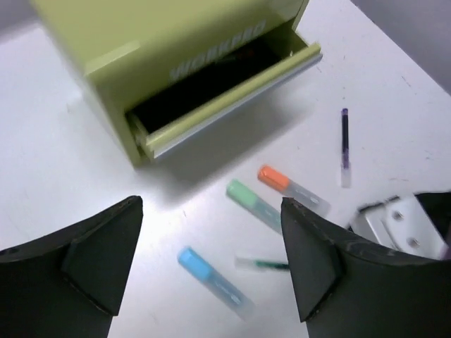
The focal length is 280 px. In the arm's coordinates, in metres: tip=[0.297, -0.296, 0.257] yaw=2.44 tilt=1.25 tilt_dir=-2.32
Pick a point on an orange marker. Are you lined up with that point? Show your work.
Orange marker: at (270, 176)
Going straight down, the gripper lands at: (189, 246)
Gap right in the image ~ 0.112 m
Gap up in the image ~ 0.101 m
Image right, in the arm's axes = (cos(yaw), sin(yaw)) = (cos(2.44), sin(2.44)) = (-0.764, 0.645)
Image up, in the arm's axes = (-sin(yaw), cos(yaw)) = (-0.645, -0.764)
Move = gap right * image right + gap up * image up = 0.112 * (-0.764, 0.645) + 0.101 * (-0.645, -0.764) = (-0.151, -0.005) m
Target = tip + move = (0.297, -0.296) + (-0.151, -0.005) = (0.146, -0.301) m
Distance to move = sqrt((-0.151)**2 + (-0.005)**2) = 0.151 m
Lined up (within 0.02 m)? 0.151 >= 0.02, so no
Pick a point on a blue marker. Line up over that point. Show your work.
Blue marker: at (196, 265)
Going straight down, the gripper lands at: (189, 246)
Gap right in the image ~ 0.008 m
Gap up in the image ~ -0.026 m
Image right, in the arm's axes = (cos(yaw), sin(yaw)) = (cos(2.44), sin(2.44)) = (-0.764, 0.645)
Image up, in the arm's axes = (-sin(yaw), cos(yaw)) = (-0.645, -0.764)
Move = gap right * image right + gap up * image up = 0.008 * (-0.764, 0.645) + (-0.026) * (-0.645, -0.764) = (0.011, 0.025) m
Target = tip + move = (0.297, -0.296) + (0.011, 0.025) = (0.308, -0.271) m
Distance to move = sqrt(0.011**2 + 0.025**2) = 0.027 m
Lined up to begin with (within 0.02 m)? 0.027 >= 0.02, so no
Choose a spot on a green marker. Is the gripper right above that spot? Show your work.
Green marker: at (238, 191)
Going straight down, the gripper lands at: (189, 246)
Gap right in the image ~ 0.065 m
Gap up in the image ~ 0.075 m
Image right, in the arm's axes = (cos(yaw), sin(yaw)) = (cos(2.44), sin(2.44)) = (-0.764, 0.645)
Image up, in the arm's axes = (-sin(yaw), cos(yaw)) = (-0.645, -0.764)
Move = gap right * image right + gap up * image up = 0.065 * (-0.764, 0.645) + 0.075 * (-0.645, -0.764) = (-0.098, -0.015) m
Target = tip + move = (0.297, -0.296) + (-0.098, -0.015) = (0.199, -0.311) m
Distance to move = sqrt((-0.098)**2 + (-0.015)**2) = 0.099 m
Lined up (within 0.02 m)? 0.099 >= 0.02, so no
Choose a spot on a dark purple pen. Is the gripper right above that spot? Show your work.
Dark purple pen: at (345, 129)
Going straight down, the gripper lands at: (189, 246)
Gap right in the image ~ 0.250 m
Gap up in the image ~ 0.193 m
Image right, in the arm's axes = (cos(yaw), sin(yaw)) = (cos(2.44), sin(2.44)) = (-0.764, 0.645)
Image up, in the arm's axes = (-sin(yaw), cos(yaw)) = (-0.645, -0.764)
Move = gap right * image right + gap up * image up = 0.250 * (-0.764, 0.645) + 0.193 * (-0.645, -0.764) = (-0.315, 0.014) m
Target = tip + move = (0.297, -0.296) + (-0.315, 0.014) = (-0.018, -0.282) m
Distance to move = sqrt((-0.315)**2 + 0.014**2) = 0.315 m
Lined up (within 0.02 m)? 0.315 >= 0.02, so no
